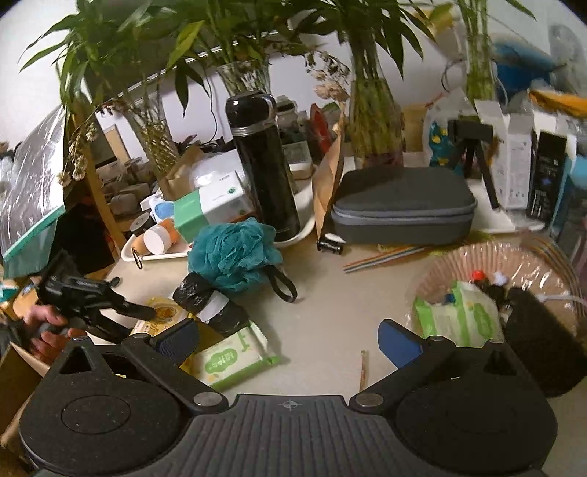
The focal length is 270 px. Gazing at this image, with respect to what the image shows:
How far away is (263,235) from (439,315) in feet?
0.77

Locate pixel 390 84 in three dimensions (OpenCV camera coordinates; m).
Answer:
(0.337, -0.571, 0.755)

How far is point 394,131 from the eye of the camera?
18.13 inches

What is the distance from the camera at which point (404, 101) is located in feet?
2.58

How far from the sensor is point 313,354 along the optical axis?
0.963ft

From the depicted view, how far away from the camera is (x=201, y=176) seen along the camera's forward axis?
21.11 inches

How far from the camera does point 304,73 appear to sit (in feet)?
2.69

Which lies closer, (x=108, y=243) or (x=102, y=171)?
(x=108, y=243)

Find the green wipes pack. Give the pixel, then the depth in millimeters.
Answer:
(232, 358), 287 millimeters

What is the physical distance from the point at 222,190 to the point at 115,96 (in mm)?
337

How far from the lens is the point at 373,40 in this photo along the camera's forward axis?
35.7cm

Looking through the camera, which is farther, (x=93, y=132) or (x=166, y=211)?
(x=166, y=211)

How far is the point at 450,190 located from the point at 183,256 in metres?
0.44

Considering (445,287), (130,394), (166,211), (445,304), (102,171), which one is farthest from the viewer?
(102,171)

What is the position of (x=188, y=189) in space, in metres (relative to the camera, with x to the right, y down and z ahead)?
(-0.220, -0.139, 0.553)

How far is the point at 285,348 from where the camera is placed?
0.31 meters

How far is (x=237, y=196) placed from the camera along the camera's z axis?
0.42 m

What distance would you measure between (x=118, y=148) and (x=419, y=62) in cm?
138.3
